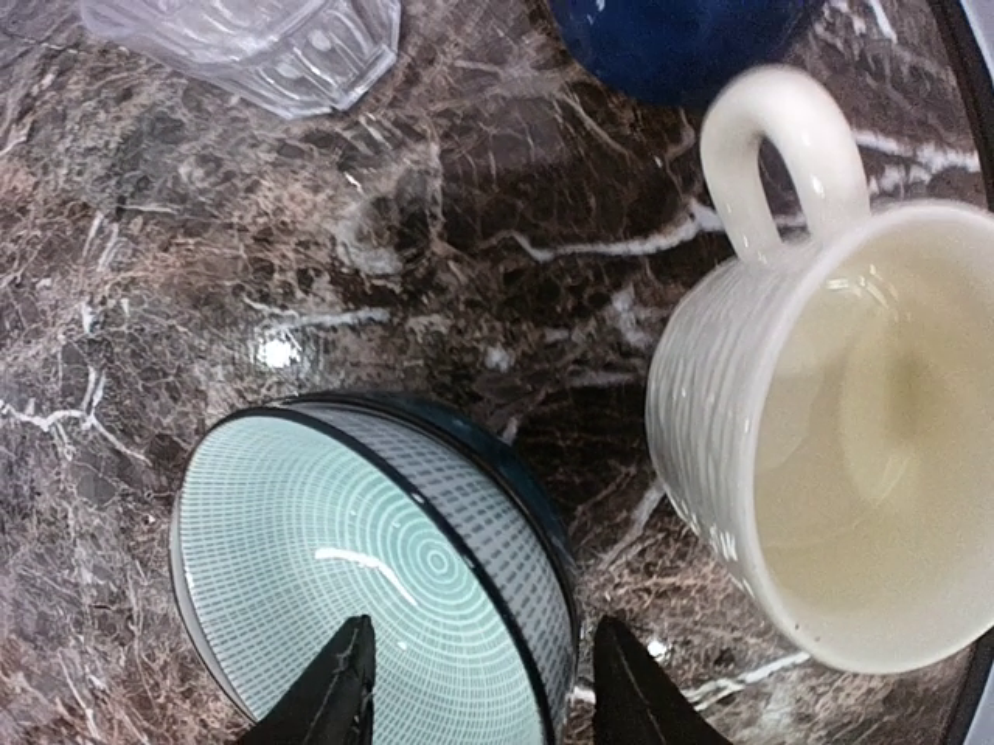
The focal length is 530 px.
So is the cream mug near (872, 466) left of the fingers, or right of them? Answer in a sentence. To grasp the cream mug near (872, 466), the jaws have to slide right.
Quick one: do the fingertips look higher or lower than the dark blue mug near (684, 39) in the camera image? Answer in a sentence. The fingertips are lower in the camera image.
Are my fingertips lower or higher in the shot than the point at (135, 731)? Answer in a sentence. The fingertips are higher in the shot.
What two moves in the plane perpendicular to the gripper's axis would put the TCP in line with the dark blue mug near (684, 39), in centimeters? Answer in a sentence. In gripper coordinates, pointing the fingers straight at the dark blue mug near (684, 39) calls for a shift of 4.9cm to the right and 11.5cm up.
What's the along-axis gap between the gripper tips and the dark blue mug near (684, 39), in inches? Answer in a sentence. Measured along the approach axis, the fingertips are short of the dark blue mug near (684, 39) by 2.7in.
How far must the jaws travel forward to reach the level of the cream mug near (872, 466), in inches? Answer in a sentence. Along the gripper's pointing direction, the cream mug near (872, 466) lies ahead of the fingertips by 2.1in.
